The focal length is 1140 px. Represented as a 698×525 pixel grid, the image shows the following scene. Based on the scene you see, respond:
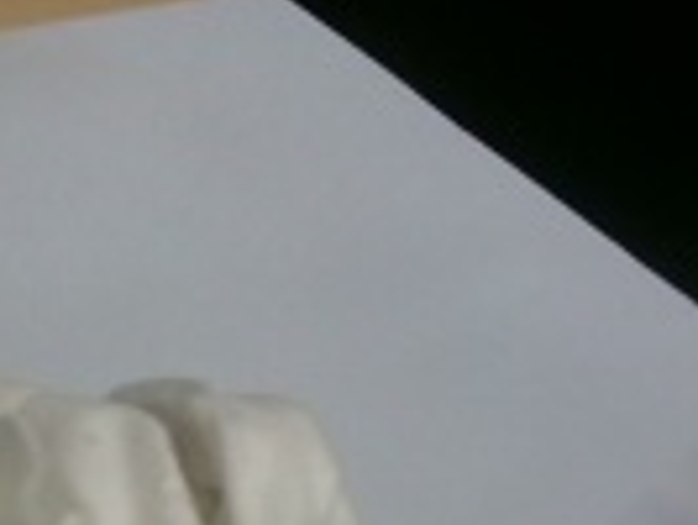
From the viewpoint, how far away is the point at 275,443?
0.742 feet

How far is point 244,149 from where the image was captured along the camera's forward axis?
0.461 metres

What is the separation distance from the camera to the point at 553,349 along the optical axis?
44.8 cm

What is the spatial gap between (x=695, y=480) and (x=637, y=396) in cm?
3.9

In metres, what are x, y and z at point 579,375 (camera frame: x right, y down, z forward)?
(0.081, 0.041, 0.443)

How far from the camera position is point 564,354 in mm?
449

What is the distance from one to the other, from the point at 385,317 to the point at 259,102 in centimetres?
13.2

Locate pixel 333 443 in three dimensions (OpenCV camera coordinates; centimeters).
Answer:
(-0.6, 5.5, 35.2)

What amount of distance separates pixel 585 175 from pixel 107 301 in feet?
2.280

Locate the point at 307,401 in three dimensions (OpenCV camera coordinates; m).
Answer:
(-0.014, 0.043, 0.361)

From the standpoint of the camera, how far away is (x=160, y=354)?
345 mm

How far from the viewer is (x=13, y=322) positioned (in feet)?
1.066

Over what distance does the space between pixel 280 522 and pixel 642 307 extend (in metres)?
0.316

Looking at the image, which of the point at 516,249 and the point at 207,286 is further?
the point at 516,249

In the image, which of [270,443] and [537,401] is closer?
[270,443]

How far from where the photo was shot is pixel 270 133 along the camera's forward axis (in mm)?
481

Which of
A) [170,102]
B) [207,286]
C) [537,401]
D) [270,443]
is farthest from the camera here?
[170,102]

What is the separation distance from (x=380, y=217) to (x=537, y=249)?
7.7 cm

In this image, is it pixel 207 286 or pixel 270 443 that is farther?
pixel 207 286

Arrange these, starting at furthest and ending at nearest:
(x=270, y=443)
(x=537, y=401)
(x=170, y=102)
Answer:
(x=170, y=102)
(x=537, y=401)
(x=270, y=443)

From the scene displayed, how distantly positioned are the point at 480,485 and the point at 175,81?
8.44 inches

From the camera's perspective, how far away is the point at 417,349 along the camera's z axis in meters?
0.411

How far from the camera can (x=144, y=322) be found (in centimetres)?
35.3
